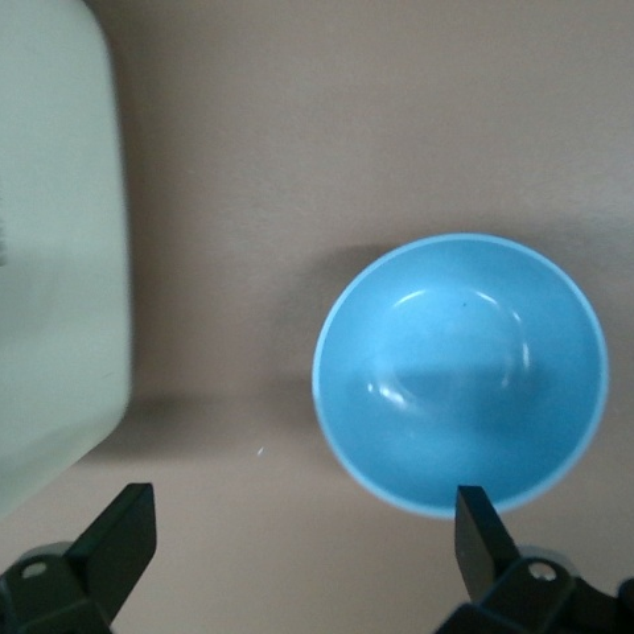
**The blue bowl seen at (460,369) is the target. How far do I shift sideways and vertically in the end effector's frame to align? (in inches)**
It's 3.1 inches right and 1.0 inches up in the gripper's frame.

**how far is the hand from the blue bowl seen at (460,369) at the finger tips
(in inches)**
5.7 inches away.

